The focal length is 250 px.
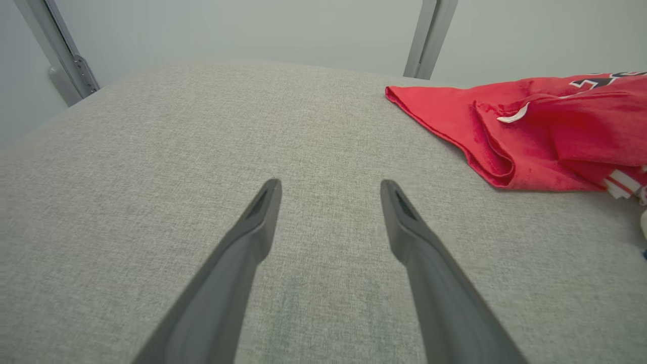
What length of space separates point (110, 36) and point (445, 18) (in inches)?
35.41

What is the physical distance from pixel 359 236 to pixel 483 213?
101 millimetres

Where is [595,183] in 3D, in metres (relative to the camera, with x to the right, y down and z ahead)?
(0.242, 0.007, 0.208)

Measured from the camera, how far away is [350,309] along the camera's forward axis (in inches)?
5.53

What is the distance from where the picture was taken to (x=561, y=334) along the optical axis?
135mm

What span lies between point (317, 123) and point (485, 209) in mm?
170

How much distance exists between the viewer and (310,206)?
184mm

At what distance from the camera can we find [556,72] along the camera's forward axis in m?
0.621

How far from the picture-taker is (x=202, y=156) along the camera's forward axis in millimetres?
212

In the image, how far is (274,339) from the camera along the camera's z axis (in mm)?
129

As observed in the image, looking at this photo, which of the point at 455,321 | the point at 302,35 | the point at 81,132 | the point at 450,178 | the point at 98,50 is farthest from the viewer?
the point at 98,50

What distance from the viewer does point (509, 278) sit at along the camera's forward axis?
155mm

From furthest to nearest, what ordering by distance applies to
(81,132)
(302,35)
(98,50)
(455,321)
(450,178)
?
(98,50)
(302,35)
(81,132)
(450,178)
(455,321)

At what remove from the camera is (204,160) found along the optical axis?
8.26 inches

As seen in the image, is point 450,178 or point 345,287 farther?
point 450,178

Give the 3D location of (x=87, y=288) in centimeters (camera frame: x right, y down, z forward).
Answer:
(-13.9, 6.7, 13.8)

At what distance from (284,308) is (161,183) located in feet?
0.444

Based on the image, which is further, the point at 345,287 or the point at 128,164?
the point at 128,164

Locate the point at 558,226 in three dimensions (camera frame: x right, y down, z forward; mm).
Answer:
(181, 40, 183)

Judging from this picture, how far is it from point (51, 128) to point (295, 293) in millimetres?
309

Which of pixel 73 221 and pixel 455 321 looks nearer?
pixel 455 321

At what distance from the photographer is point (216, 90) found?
0.301m

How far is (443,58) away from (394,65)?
12.7cm
